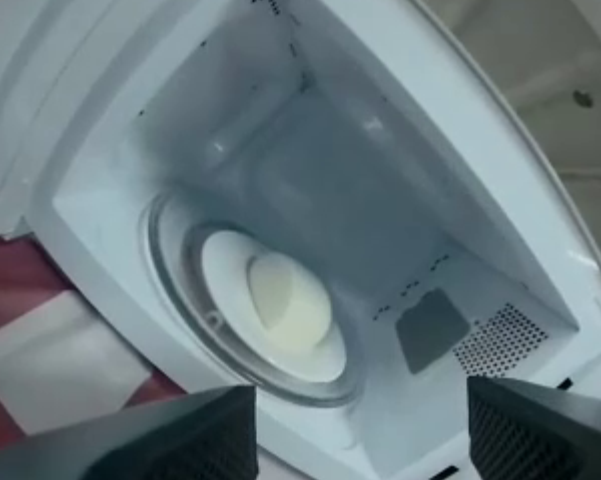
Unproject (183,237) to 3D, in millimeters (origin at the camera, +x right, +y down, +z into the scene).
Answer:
(-91, -2, 234)

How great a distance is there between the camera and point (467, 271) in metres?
0.30

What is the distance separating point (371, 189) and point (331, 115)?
4.24 inches

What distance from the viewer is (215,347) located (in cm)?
17.9

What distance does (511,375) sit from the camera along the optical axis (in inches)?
6.21

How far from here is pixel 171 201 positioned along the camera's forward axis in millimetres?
251

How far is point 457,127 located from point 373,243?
281 mm

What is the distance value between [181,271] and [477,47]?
14.421 feet

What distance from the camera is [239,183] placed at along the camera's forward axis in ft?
1.30

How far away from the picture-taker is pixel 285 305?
220mm

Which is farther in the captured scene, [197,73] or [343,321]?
[343,321]

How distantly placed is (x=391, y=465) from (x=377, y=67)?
251mm

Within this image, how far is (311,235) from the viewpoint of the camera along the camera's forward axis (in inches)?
16.00

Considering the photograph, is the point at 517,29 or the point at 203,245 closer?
the point at 203,245

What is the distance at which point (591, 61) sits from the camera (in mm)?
1663

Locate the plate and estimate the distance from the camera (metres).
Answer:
(233, 289), 0.228 metres

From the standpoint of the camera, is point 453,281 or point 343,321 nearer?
point 453,281

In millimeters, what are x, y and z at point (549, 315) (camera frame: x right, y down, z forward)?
(167, 54, 161)
